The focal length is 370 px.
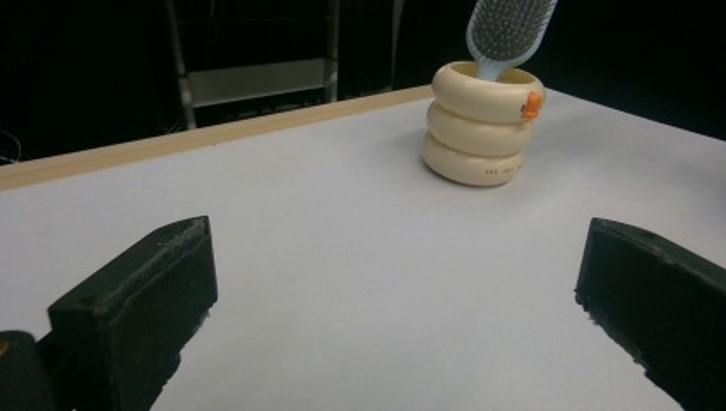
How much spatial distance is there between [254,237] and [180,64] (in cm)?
144.2

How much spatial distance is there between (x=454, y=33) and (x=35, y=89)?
144.2cm

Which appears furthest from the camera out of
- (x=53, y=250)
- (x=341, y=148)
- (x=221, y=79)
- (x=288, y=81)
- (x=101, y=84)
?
(x=288, y=81)

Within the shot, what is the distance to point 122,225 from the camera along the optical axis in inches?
10.63

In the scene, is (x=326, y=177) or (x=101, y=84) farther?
(x=101, y=84)

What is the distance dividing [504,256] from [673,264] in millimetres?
222

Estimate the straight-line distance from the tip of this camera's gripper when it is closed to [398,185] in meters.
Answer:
0.24

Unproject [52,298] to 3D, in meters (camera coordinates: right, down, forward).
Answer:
(-0.177, 0.054, 0.211)

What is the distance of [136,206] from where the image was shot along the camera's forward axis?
0.29 metres

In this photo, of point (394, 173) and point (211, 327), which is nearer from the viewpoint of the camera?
point (211, 327)

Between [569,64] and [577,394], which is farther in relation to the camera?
[569,64]

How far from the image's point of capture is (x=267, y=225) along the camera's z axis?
0.940ft

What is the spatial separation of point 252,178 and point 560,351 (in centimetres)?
27.3

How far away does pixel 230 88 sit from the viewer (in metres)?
1.68

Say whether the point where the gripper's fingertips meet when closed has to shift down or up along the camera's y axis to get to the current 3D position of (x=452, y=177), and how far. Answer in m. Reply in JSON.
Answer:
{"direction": "up", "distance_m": 0.033}

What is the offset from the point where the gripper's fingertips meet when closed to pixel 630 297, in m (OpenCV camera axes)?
(0.044, 0.012, -0.038)

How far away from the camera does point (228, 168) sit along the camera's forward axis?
35.2 centimetres

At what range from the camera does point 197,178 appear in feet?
1.09

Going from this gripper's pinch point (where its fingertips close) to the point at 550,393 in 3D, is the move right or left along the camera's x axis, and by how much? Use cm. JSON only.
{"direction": "right", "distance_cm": 8.8}

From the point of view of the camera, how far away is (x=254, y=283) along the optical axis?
0.23m

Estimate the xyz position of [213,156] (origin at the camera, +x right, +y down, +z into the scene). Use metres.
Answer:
(-0.147, -0.048, 0.368)

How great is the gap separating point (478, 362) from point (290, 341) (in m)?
0.10

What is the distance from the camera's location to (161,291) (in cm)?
6.4

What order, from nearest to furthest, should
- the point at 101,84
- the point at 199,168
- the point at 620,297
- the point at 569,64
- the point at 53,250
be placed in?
the point at 620,297
the point at 53,250
the point at 199,168
the point at 569,64
the point at 101,84

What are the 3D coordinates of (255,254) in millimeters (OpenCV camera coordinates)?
(-73, 35, 257)

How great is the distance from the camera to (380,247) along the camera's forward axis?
0.908 feet

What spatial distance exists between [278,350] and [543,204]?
27.3cm
